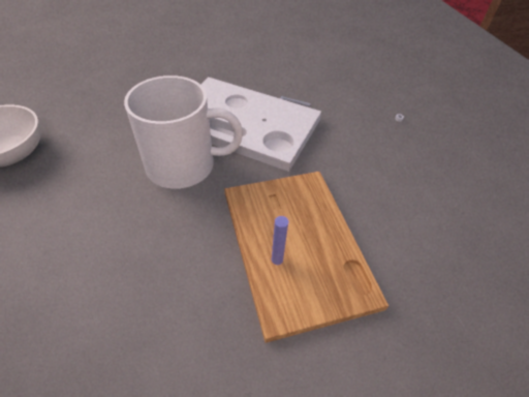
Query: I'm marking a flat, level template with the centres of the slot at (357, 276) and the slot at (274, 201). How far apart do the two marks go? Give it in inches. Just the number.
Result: 4.6
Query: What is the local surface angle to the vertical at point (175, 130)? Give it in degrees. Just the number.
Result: 0
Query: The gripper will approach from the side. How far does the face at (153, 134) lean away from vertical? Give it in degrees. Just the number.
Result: 0
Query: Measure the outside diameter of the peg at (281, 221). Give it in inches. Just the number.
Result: 0.5
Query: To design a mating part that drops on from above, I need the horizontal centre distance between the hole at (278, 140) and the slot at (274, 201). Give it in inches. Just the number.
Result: 3.7
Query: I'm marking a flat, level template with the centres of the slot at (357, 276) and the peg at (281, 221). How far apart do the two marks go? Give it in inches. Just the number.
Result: 3.0
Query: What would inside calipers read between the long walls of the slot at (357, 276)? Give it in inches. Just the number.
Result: 0.8
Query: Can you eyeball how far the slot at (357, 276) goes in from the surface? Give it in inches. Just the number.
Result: 0.2
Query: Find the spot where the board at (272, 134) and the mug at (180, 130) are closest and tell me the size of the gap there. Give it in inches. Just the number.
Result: 0.3
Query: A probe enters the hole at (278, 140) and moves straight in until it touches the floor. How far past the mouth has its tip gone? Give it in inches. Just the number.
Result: 0.5
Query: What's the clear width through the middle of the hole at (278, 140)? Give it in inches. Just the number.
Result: 1.5
